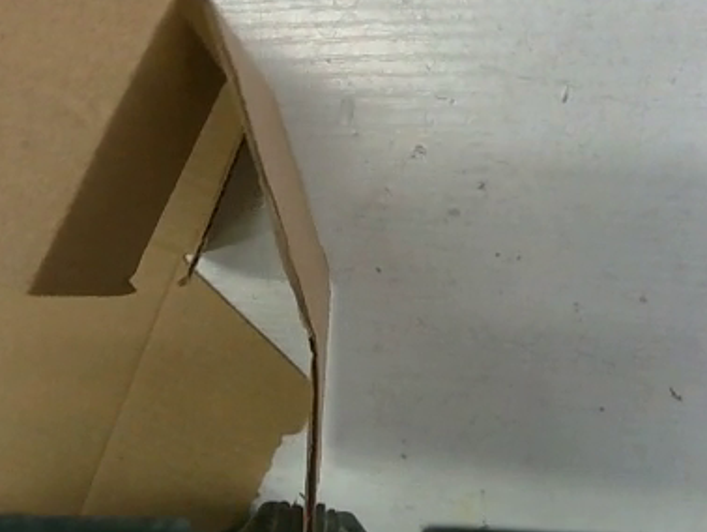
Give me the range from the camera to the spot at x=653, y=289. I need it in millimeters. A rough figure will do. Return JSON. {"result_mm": 181}
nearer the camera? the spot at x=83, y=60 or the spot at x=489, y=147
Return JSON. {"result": "spot at x=83, y=60"}
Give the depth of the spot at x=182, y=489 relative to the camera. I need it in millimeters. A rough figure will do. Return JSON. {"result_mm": 201}
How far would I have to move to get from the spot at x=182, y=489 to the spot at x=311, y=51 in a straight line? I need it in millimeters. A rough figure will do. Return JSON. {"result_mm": 121}
